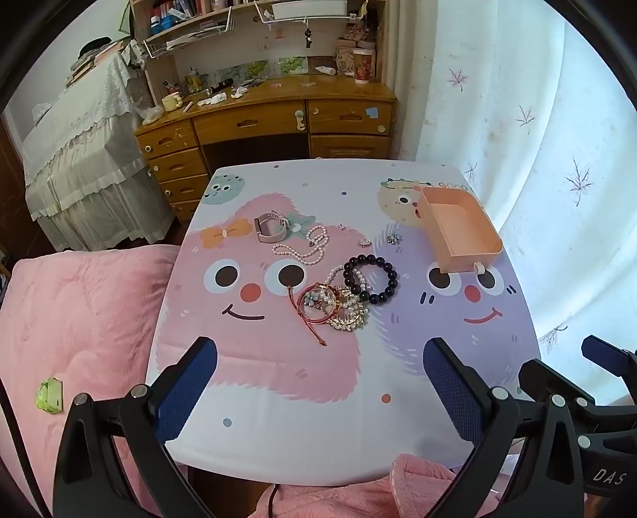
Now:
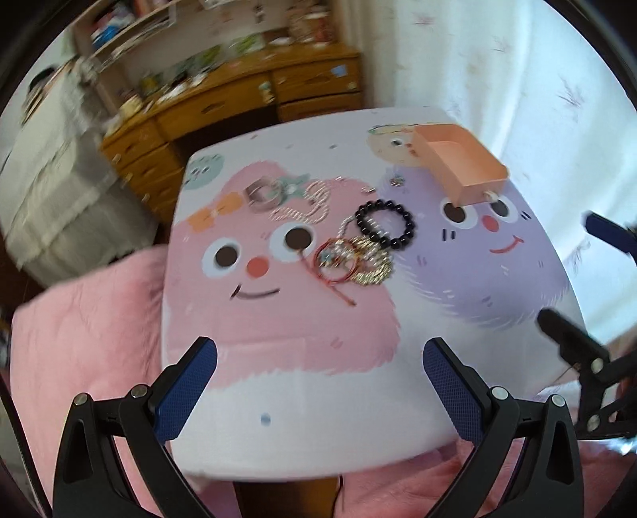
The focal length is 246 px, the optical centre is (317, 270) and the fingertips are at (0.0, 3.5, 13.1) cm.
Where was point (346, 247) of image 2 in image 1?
[329, 293]
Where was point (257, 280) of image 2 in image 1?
[247, 304]
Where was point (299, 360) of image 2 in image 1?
[267, 381]
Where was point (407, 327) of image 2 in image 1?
[366, 374]
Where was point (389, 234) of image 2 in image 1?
[370, 289]
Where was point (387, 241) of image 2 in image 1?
[366, 295]
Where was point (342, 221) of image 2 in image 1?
[332, 268]
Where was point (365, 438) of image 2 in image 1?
[308, 458]
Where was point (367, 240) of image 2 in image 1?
[349, 291]
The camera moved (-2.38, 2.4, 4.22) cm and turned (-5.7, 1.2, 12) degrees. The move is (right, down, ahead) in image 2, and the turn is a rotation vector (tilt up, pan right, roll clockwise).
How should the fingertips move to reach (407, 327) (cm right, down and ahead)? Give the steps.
Match in image 1: (366, 374)
Lens distortion: small
Without the rotation = (366, 374) rotated by (5.7, -1.2, -12) degrees = (376, 335)
Shift in x = 376 - 407 = -31 px
Pixels from centre = 376 - 317 = 59 px
Depth = (focal length * move right - pixels from centre * move ahead) / shift = (246 * (-2.38) - 59 * 4.22) / (-31) = (-585.48 - 248.98) / (-31) = -834.46 / (-31) = 26.9 cm
Right of the camera ≈ 10.6 cm
Down from the camera ≈ 6.7 cm
Offset = (right, down, depth) - fingertips = (10.6, 6.7, 26.9) - (0.0, 3.5, 13.1) = (10.6, 3.2, 13.8) cm
Would closing now pinch that exact spot? no
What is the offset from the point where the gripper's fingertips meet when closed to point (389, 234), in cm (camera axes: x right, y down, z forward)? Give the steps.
Match in image 1: (370, 289)
Lens distortion: small
Without the rotation = (370, 289) rotated by (5.7, -1.2, -12) degrees = (365, 254)
Shift in x = 365 - 389 = -24 px
Pixels from centre = 365 - 317 = 48 px
Depth = (focal length * move right - pixels from centre * move ahead) / shift = (246 * (-2.38) - 48 * 4.22) / (-24) = (-585.48 - 202.56) / (-24) = -788.04 / (-24) = 32.8 cm
Right of the camera ≈ 9.9 cm
Down from the camera ≈ -4.9 cm
Offset = (right, down, depth) - fingertips = (9.9, -4.9, 32.8) - (0.0, 3.5, 13.1) = (9.9, -8.4, 19.7) cm
Would closing now pinch that exact spot? no
